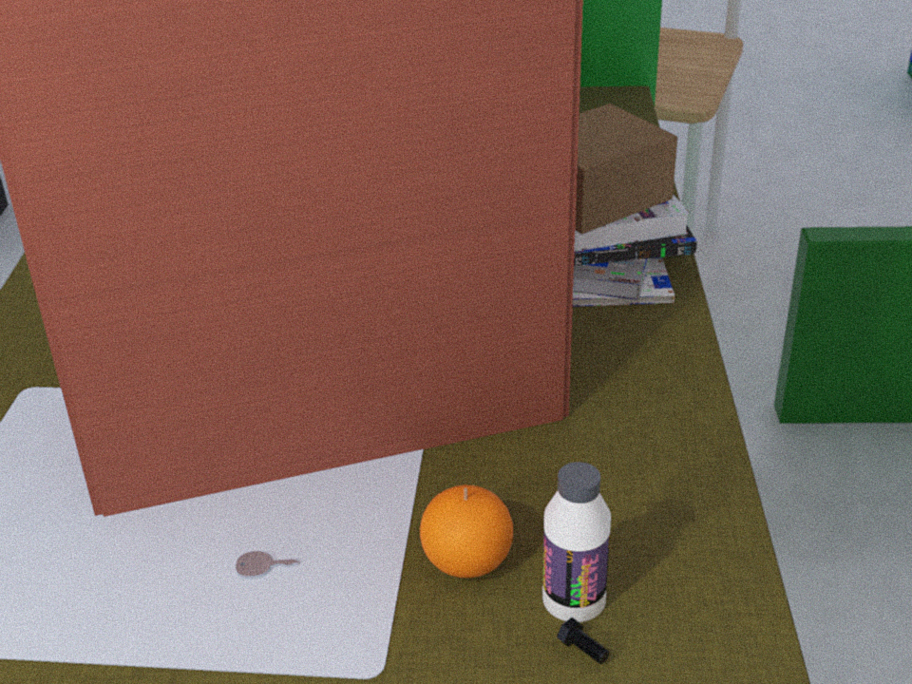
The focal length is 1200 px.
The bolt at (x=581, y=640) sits 0.871 meters from the camera.
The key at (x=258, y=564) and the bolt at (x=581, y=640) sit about 0.265 meters from each other.
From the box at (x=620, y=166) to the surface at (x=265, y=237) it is 0.460 meters.
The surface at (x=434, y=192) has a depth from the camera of 0.935 meters.
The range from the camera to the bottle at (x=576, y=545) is 0.859 meters.
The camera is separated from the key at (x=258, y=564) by 0.955 meters.
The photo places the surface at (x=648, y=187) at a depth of 1.274 meters.
